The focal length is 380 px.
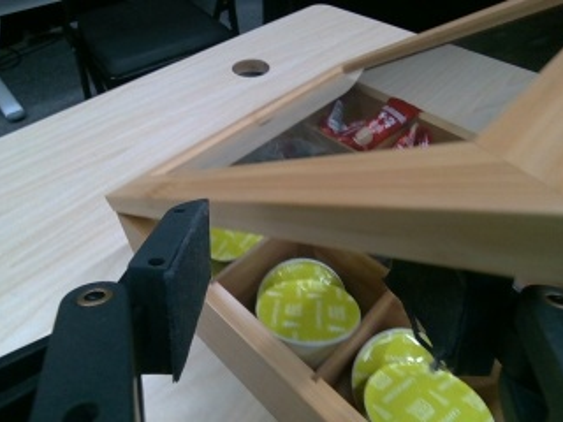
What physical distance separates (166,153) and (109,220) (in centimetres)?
9.4

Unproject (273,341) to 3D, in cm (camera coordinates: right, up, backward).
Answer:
(-0.4, -6.1, -17.6)

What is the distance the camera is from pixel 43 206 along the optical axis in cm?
33.0

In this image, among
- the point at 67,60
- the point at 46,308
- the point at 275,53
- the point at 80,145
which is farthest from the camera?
the point at 67,60

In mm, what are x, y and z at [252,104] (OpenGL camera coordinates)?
(-34, 124, -445)

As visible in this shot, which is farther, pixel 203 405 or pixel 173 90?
pixel 173 90

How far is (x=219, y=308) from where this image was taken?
7.39 inches

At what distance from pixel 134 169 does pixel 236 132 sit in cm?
14.6

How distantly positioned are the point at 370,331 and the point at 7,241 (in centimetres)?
29.2

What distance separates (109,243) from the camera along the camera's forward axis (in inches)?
11.98

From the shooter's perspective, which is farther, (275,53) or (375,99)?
(275,53)

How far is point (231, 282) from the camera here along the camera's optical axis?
20.9 cm

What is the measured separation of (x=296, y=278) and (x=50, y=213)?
236 mm

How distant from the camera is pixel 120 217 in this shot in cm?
23.3

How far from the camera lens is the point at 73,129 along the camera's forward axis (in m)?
0.41

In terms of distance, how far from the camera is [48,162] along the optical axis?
14.56 inches

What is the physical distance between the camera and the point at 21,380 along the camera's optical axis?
61 millimetres

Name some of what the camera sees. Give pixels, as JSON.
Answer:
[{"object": "lid rail", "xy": [389, 189]}]
